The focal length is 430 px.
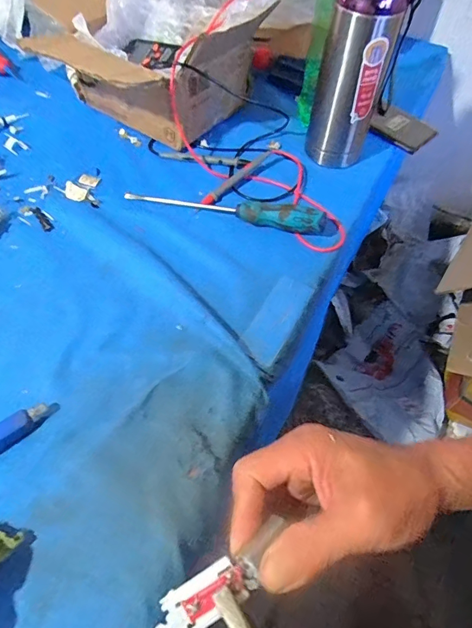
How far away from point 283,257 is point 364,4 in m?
0.272

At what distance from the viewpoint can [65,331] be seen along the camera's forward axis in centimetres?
43.8

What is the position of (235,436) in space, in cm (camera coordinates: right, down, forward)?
(0.0, 11.1, 38.6)

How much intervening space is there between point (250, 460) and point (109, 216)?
38.0 centimetres

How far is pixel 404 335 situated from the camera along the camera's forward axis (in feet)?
3.559

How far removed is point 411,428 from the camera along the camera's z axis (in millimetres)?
948

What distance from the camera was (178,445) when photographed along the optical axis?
0.375 m

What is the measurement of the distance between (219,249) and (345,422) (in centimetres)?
65.6

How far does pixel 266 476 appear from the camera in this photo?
0.250 metres

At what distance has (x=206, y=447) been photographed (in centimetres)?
37.4

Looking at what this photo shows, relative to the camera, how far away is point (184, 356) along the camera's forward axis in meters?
0.425

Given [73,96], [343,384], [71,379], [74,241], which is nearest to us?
[71,379]

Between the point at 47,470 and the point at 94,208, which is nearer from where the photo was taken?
the point at 47,470

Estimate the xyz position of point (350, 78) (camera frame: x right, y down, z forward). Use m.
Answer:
(0.131, -0.269, 0.502)

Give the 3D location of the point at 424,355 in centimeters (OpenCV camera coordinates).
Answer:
(46.9, 10.5, 107.8)

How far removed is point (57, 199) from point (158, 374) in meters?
0.283

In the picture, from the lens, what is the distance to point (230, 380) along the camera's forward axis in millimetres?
410

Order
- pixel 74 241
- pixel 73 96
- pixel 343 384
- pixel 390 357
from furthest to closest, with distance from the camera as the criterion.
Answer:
pixel 390 357 → pixel 343 384 → pixel 73 96 → pixel 74 241

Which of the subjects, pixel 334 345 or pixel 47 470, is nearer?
pixel 47 470

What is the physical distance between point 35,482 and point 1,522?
0.036 meters

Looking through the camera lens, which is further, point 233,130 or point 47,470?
point 233,130

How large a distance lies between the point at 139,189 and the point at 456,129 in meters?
0.683

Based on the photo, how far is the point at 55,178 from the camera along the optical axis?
0.569 m
